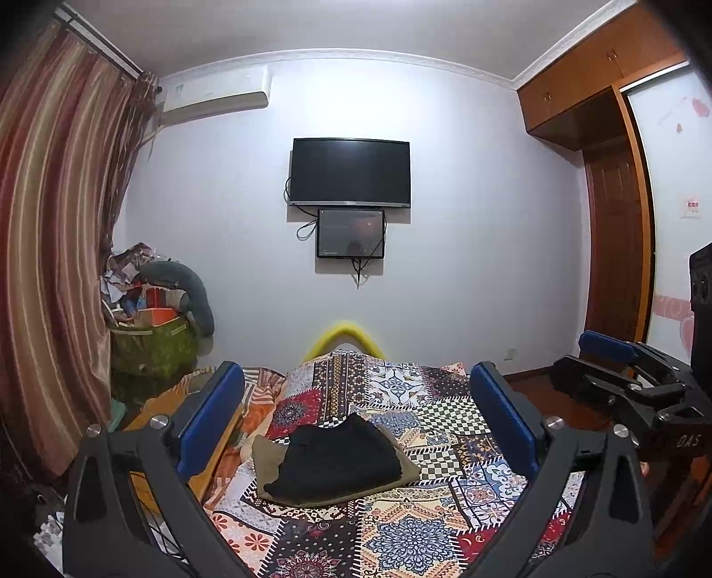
- Note to self: check how much farther pixel (328,186) is from the camera than the black pants at (338,458). Tell me briefly.
- Roughly 3.6 ft.
- how far is the khaki garment at (267,454) from the black pants at (338,458) in real life
Tell me briefly.
- That's roughly 0.5 ft.
- What's the camera's distance to pixel (321,152)? Tell me briefly.
- The camera is 5.0 ft from pixel (321,152).
